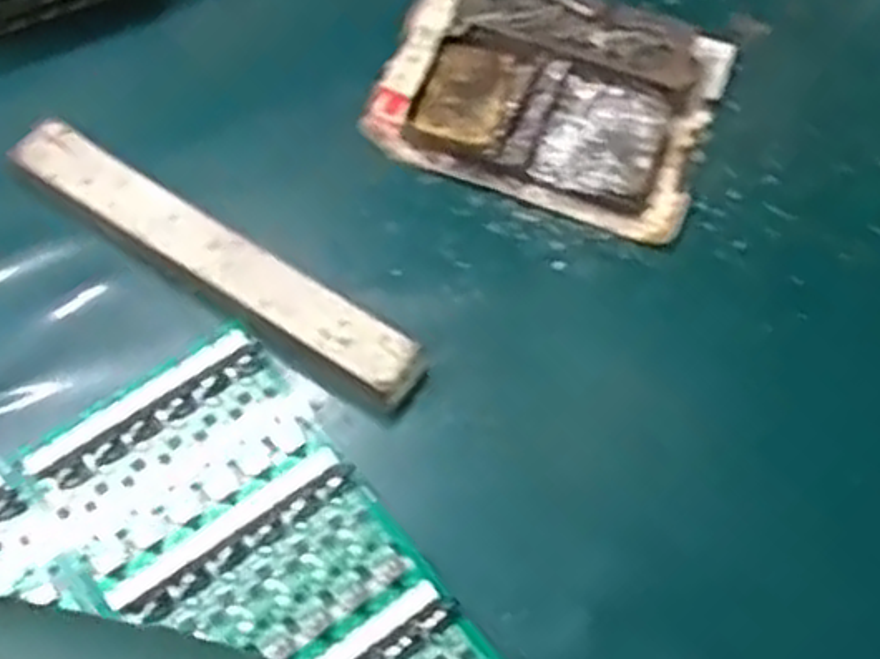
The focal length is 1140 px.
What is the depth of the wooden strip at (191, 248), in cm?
47.6
